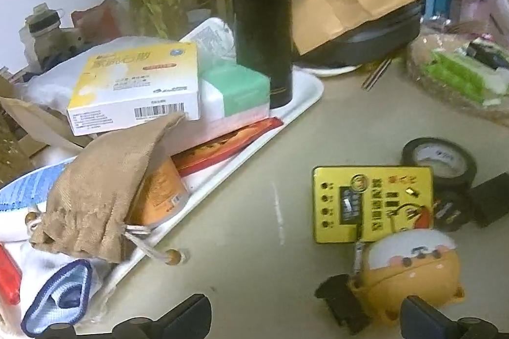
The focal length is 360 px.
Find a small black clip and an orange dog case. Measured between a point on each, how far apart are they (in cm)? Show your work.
Small black clip: at (343, 307), depth: about 21.6 cm
Orange dog case: at (412, 278), depth: about 20.4 cm
Gap in the image plane: about 4.3 cm
Depth gap = 21.6 - 20.4 = 1.2 cm
Distance = sqrt(gap in the image plane^2 + depth gap^2) = sqrt(4.3^2 + 1.2^2) = 4.5 cm
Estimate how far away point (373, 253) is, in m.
0.21
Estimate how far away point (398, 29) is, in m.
0.45
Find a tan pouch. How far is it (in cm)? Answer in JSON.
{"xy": [109, 195], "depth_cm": 20.9}
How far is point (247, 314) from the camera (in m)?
0.23
